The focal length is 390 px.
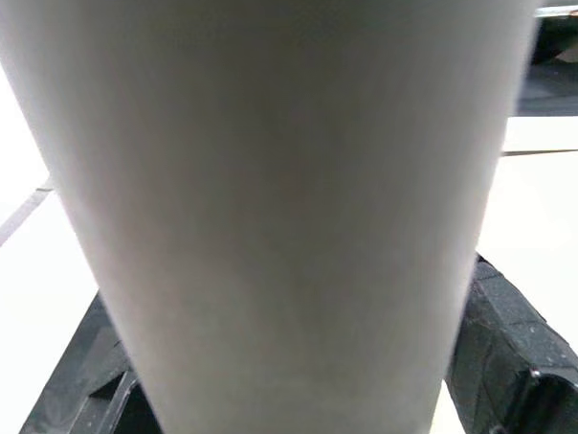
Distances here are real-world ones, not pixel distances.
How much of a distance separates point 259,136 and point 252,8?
0.01 meters

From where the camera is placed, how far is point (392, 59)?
37 mm

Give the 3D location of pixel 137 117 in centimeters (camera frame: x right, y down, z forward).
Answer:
(-1.5, -1.0, 3.8)

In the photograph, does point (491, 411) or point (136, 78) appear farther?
point (491, 411)

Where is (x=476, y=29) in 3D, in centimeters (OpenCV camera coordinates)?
(1.8, -1.9, 3.8)

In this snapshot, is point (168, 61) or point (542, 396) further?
point (542, 396)

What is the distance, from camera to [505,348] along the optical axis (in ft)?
0.20

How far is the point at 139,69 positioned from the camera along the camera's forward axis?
3.6 centimetres

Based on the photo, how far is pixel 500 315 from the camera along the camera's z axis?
2.53 inches

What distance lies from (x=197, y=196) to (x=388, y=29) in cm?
2.5

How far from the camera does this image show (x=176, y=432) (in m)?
0.06

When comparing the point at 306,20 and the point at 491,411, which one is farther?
the point at 491,411

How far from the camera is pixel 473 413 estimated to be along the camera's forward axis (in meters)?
0.07

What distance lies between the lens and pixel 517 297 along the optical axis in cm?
6.8

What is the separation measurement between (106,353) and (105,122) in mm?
42

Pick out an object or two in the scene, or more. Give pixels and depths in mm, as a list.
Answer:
- leg [272,179]: 41 mm

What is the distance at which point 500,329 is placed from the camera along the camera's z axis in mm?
62
